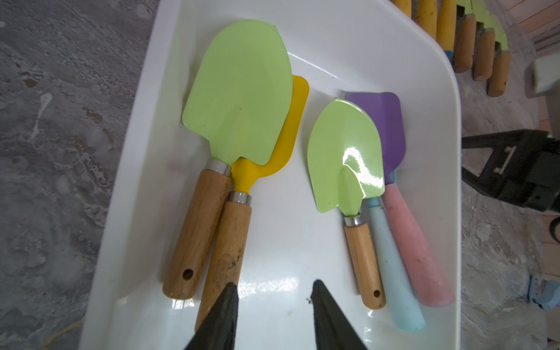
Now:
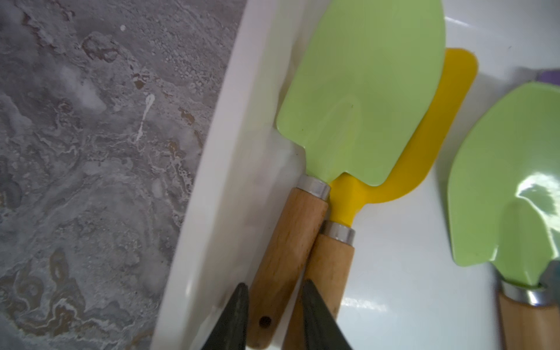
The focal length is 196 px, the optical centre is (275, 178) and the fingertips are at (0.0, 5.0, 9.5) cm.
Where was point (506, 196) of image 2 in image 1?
[338, 165]
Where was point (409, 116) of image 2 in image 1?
[275, 115]
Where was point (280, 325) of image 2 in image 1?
[201, 276]
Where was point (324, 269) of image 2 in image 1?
[229, 224]
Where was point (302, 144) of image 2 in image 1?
[205, 136]
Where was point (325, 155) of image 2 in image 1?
[224, 144]
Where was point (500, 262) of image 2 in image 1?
[341, 205]
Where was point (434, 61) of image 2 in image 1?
[284, 83]
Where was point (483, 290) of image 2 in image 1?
[336, 226]
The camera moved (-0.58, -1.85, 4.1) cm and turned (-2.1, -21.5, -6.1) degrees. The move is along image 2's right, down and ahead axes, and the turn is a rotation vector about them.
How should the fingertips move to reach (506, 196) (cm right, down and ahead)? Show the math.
Same point in image 1: (338, 165)
Lens distortion: small
With the camera's turn undone = (338, 165) rotated by (2.1, 21.5, 6.1) degrees = (438, 167)
Shift in x = 438 - 506 = -68 px
Pixels from centre = 438 - 275 = 163 px
Depth = (focal length * move right - pixels from centre * move ahead) / shift = (196 * (-0.58) - 163 * 4.1) / (-68) = (-113.68 - 668.3) / (-68) = -781.98 / (-68) = 11.5 cm
Right of the camera ~ 13.6 cm
Down from the camera ~ 0.9 cm
From the fingertips = (right, down, depth) - fingertips = (13.6, 0.9, 11.5) - (0.0, 5.0, 9.5) = (13.6, -4.1, 2.0) cm
Between the fingers? no
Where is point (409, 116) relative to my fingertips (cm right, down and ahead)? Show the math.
Same point in image 1: (275, 115)
Lens distortion: small
With the camera's turn undone = (275, 115) rotated by (2.1, 21.5, 6.1) degrees = (361, 106)
Shift in x = 361 - 409 = -48 px
Pixels from centre = 361 - 275 = 86 px
Depth = (focal length * move right - pixels from centre * move ahead) / shift = (196 * (-0.58) - 86 * 4.1) / (-48) = (-113.68 - 352.6) / (-48) = -466.28 / (-48) = 9.7 cm
Right of the camera ~ 6.7 cm
Down from the camera ~ -2.9 cm
From the fingertips = (right, down, depth) - fingertips = (6.7, -2.9, 9.7) - (0.0, 5.0, 9.5) = (6.7, -7.9, 0.2) cm
Between the fingers? no
